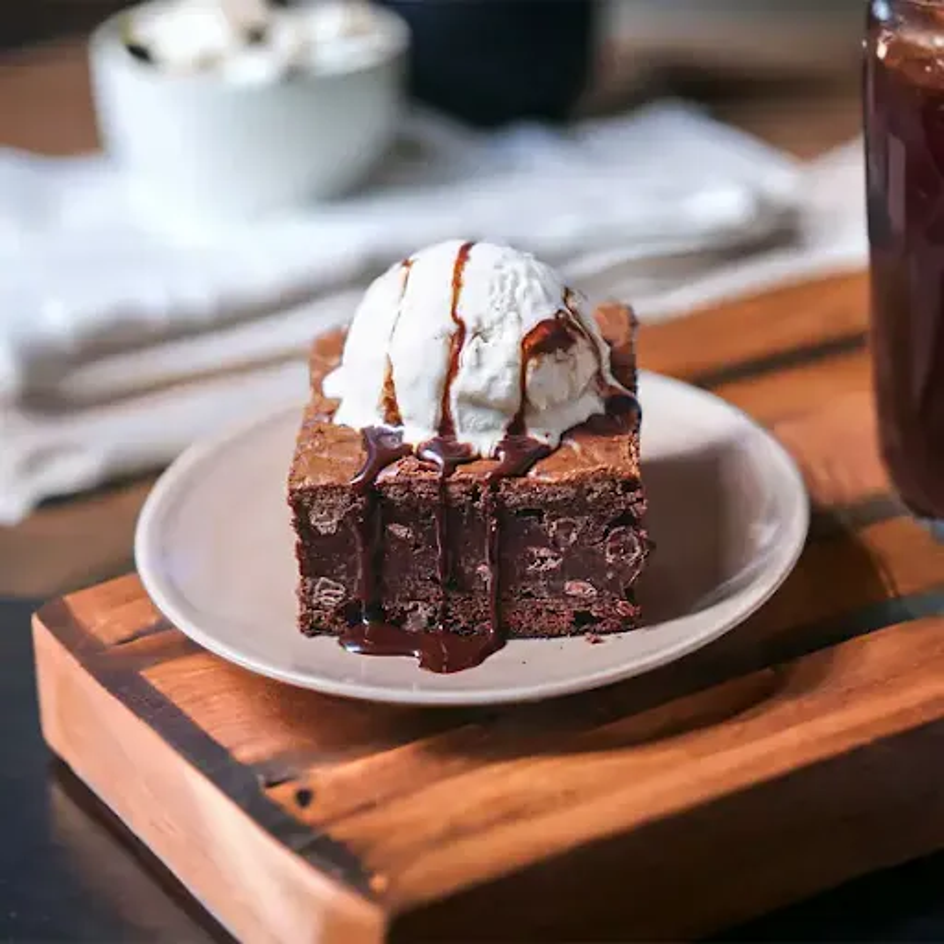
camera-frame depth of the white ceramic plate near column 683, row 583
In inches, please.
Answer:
23.0
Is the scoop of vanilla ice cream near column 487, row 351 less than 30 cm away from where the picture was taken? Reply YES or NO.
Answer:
NO
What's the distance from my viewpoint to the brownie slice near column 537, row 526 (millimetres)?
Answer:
565
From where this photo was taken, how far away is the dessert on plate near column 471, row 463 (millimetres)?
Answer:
563
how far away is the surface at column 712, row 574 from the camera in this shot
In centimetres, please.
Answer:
58.7
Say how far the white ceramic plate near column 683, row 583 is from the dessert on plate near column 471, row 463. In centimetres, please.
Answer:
5.9
